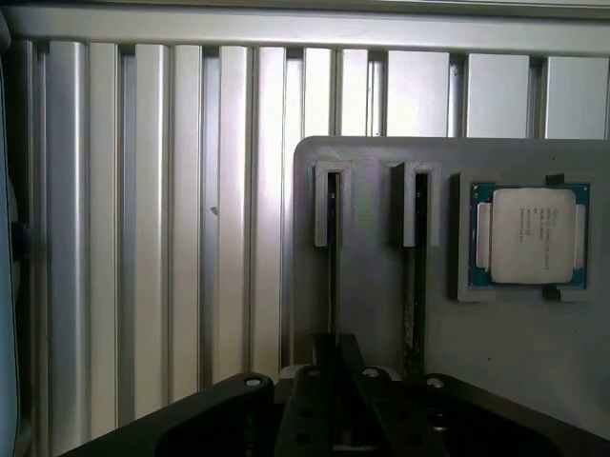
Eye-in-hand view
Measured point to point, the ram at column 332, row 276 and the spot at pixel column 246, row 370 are 6.6 centimeters apart.
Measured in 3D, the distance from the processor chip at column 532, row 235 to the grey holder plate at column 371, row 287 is 7.4 centimeters.
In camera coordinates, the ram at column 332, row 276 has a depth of 17.2 centimeters.
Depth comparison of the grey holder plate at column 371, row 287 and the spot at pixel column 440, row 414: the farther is the grey holder plate at column 371, row 287.
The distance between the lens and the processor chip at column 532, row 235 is 16.2 centimeters.
